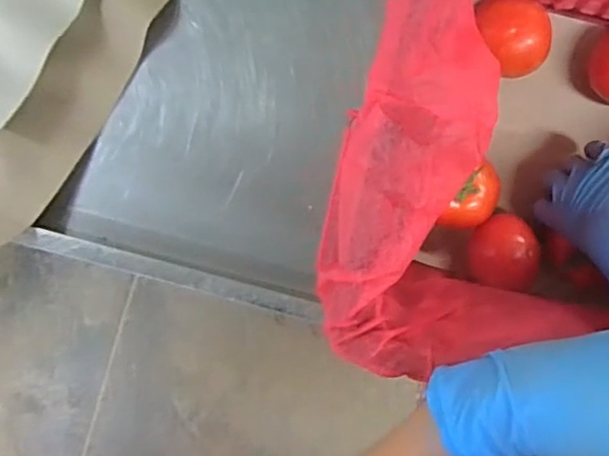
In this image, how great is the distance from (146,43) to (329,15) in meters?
0.18

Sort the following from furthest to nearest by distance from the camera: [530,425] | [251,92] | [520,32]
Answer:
[251,92]
[520,32]
[530,425]

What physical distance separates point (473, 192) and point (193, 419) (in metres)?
1.21

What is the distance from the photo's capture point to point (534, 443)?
0.24m

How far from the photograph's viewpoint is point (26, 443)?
1.61 metres

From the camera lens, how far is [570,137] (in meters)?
0.46

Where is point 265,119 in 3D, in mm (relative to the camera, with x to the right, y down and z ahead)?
(-34, -103, 550)

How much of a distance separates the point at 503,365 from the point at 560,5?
0.33m

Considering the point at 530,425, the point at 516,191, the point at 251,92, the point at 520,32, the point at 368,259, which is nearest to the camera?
the point at 530,425

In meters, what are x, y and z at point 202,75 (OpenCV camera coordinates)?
(-0.092, -0.144, 0.558)

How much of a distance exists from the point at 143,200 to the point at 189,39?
155 millimetres

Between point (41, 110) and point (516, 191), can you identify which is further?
point (41, 110)

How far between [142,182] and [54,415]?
1.18 metres

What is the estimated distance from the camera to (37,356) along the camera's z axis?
156.1 cm

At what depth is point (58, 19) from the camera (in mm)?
563

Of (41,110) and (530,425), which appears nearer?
(530,425)

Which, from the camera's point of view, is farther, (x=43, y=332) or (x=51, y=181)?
(x=43, y=332)

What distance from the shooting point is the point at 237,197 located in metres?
0.56

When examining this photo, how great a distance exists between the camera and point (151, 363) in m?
1.50

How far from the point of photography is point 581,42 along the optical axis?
1.470ft

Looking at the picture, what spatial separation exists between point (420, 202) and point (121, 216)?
367mm

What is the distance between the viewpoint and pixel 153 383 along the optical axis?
1503 millimetres

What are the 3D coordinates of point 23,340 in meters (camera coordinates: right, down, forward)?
(-0.611, 0.238, 1.551)
